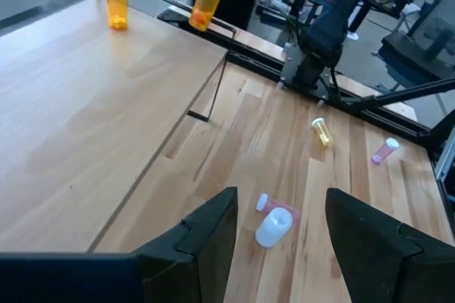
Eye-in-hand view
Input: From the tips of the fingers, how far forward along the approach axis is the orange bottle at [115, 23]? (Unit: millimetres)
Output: About 278 mm along the axis.
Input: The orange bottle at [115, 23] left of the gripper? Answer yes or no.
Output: yes
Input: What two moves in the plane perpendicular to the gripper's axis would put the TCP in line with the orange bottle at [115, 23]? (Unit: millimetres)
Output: The gripper should go 196 mm to the left and 93 mm up.
